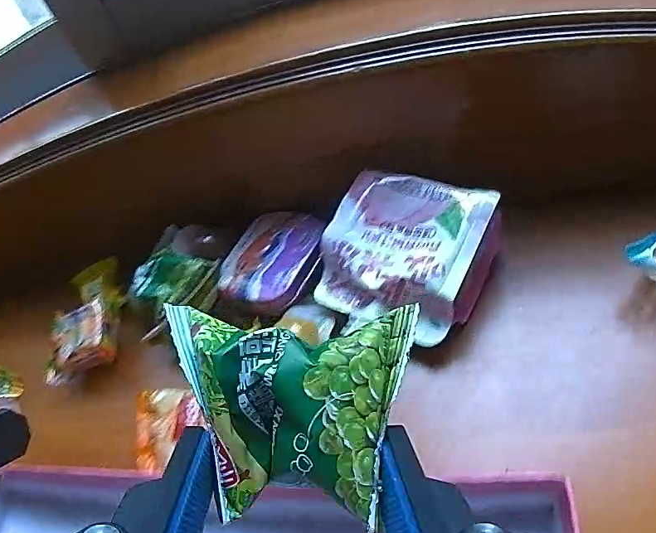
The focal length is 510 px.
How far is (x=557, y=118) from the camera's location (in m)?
0.247

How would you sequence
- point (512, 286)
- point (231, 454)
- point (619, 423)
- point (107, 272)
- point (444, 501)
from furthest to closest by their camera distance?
1. point (107, 272)
2. point (512, 286)
3. point (619, 423)
4. point (231, 454)
5. point (444, 501)

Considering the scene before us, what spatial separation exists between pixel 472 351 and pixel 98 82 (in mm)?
329

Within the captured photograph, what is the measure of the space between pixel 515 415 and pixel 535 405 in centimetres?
1.0

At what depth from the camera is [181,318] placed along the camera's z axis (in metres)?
0.122

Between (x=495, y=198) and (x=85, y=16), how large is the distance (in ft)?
1.002

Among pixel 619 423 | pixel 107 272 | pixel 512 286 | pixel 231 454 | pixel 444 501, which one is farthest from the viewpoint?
pixel 107 272

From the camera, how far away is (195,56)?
31.1 cm

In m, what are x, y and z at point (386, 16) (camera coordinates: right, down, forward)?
(0.034, -0.140, 0.262)

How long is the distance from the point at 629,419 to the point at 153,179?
0.947ft

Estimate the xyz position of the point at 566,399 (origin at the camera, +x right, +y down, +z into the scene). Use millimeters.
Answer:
(106, 56, 205)

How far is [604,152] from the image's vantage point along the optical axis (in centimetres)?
25.8

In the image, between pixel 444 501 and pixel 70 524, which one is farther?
pixel 70 524

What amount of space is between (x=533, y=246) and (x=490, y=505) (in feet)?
0.483

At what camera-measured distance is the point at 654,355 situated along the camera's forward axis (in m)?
0.202

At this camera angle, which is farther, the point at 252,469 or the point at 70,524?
the point at 70,524

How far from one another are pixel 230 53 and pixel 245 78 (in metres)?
0.049

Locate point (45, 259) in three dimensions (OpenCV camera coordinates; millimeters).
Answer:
(-222, -9, 363)

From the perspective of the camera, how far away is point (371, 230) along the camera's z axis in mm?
244

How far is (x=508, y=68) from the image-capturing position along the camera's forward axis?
0.755 ft

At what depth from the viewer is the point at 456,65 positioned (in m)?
0.233

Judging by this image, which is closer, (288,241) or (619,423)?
(619,423)

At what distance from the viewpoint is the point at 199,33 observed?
0.336 metres
